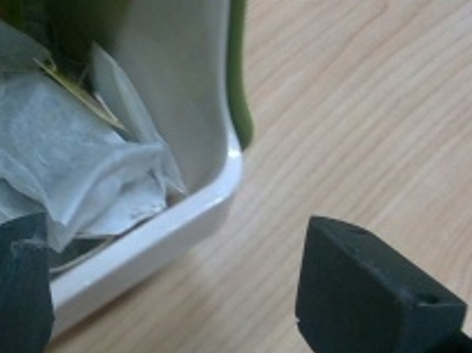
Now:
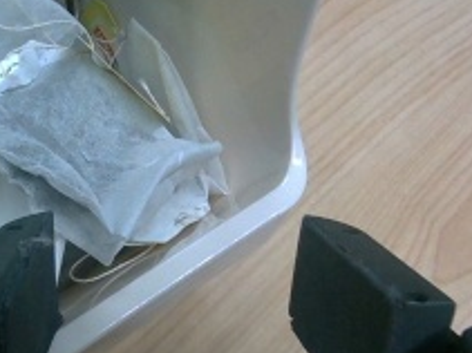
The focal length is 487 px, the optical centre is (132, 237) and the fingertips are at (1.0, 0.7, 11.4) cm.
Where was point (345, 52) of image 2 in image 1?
[374, 91]
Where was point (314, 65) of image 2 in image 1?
[342, 108]
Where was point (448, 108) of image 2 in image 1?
out of view
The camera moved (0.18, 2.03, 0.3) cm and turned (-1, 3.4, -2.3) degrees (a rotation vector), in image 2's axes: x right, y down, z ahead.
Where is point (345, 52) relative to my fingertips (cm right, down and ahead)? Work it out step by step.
Same point in image 1: (374, 91)
Lens distortion: small
Corrected for the turn = (374, 91) rotated by (1, -3.4, 2.3) degrees = (346, 95)
Disparity in y = 95 − 52 = 43 px
Pixels from centre = 95 − 237 = -142 px
Depth = (focal length × move down − pixels from centre × move ahead) / disparity = (487 × 2.03 − (-142) × 0.3) / 43 = (988.61 − (-42.6)) / 43 = 1031.21 / 43 = 24.0 cm
Right of the camera = (x − centre x) × depth / focal length = (345 − 132) × 24.0 / 487 = 10.5 cm
Down from the camera = (y − centre y) × depth / focal length = (52 − 237) × 24.0 / 487 = -9.1 cm
Offset = (right, down, depth) − fingertips = (10.5, -9.1, 24.0) − (1.0, 0.7, 11.4) = (9.5, -9.8, 12.6) cm
Would the fingertips close on that exact spot? no
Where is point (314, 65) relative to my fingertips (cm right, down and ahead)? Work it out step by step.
Same point in image 1: (342, 108)
Lens distortion: small
Corrected for the turn = (342, 108) rotated by (1, -3.4, 2.3) degrees = (314, 110)
Disparity in y = 110 − 65 = 45 px
Pixels from centre = 110 − 237 = -127 px
Depth = (focal length × move down − pixels from centre × move ahead) / disparity = (487 × 2.03 − (-127) × 0.3) / 45 = (988.61 − (-38.1)) / 45 = 1026.71 / 45 = 22.8 cm
Right of the camera = (x − centre x) × depth / focal length = (314 − 132) × 22.8 / 487 = 8.5 cm
Down from the camera = (y − centre y) × depth / focal length = (65 − 237) × 22.8 / 487 = -8.1 cm
Offset = (right, down, depth) − fingertips = (8.5, -8.1, 22.8) − (1.0, 0.7, 11.4) = (7.5, -8.8, 11.4) cm
Would the fingertips close on that exact spot? no
